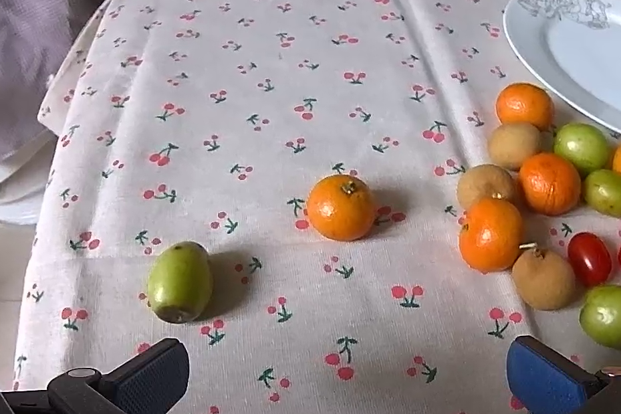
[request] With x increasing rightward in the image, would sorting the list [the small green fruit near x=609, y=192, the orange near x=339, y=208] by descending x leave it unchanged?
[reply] Yes.
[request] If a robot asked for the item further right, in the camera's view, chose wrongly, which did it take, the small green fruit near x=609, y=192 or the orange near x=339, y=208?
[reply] The orange.
